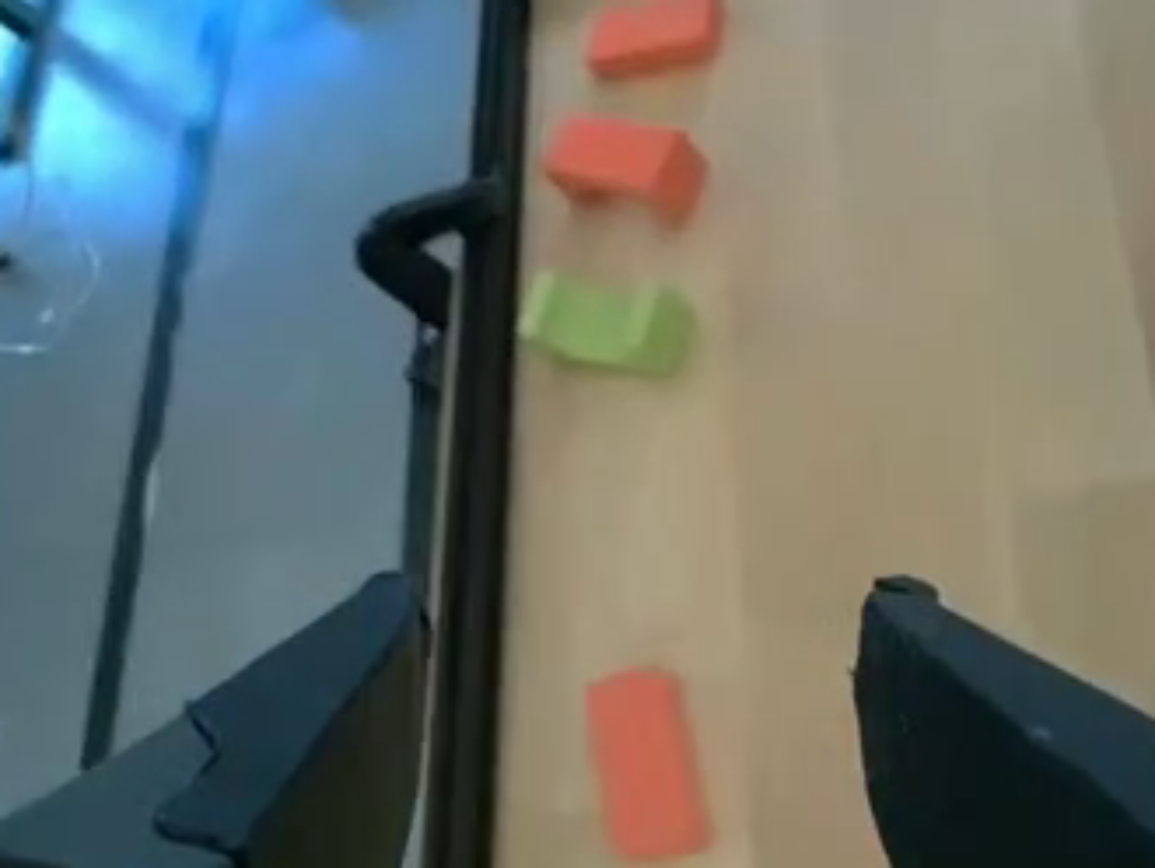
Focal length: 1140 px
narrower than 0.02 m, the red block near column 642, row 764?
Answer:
no
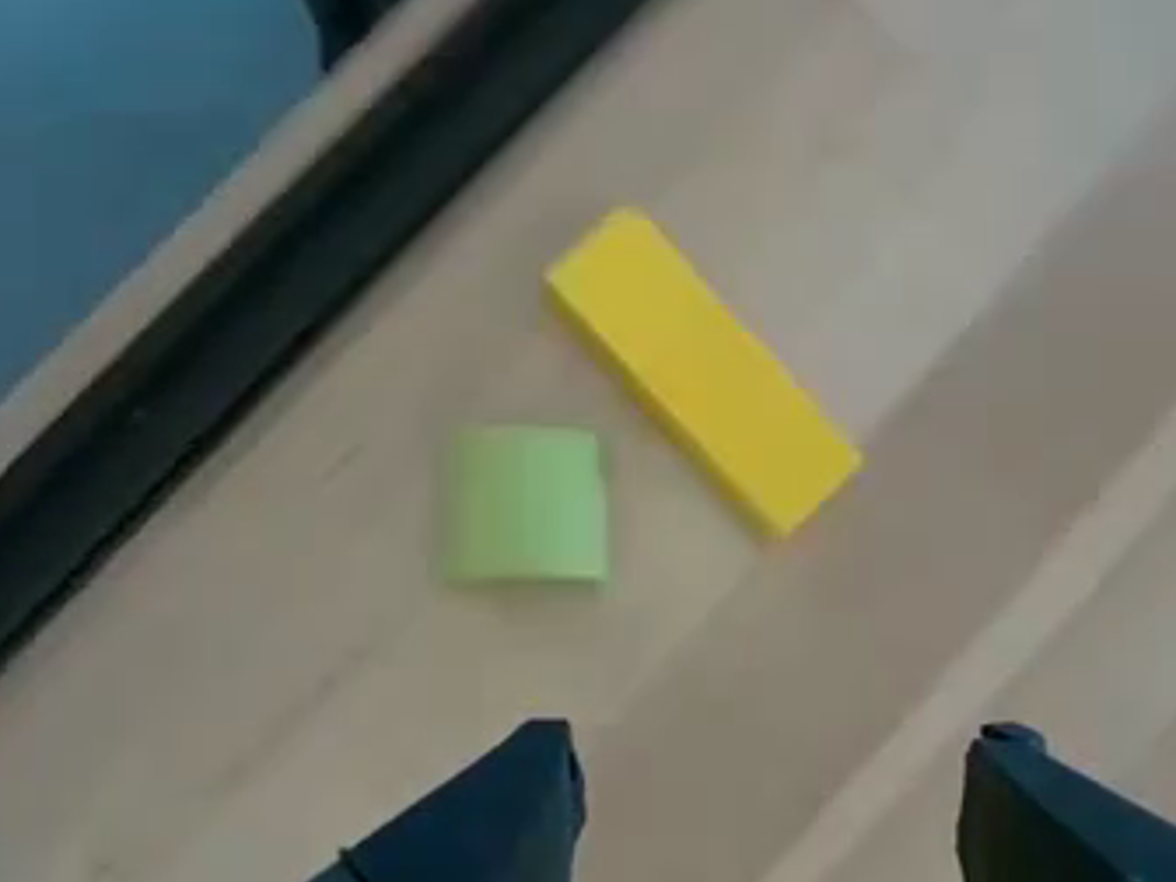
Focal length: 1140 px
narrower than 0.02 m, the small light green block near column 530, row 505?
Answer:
no
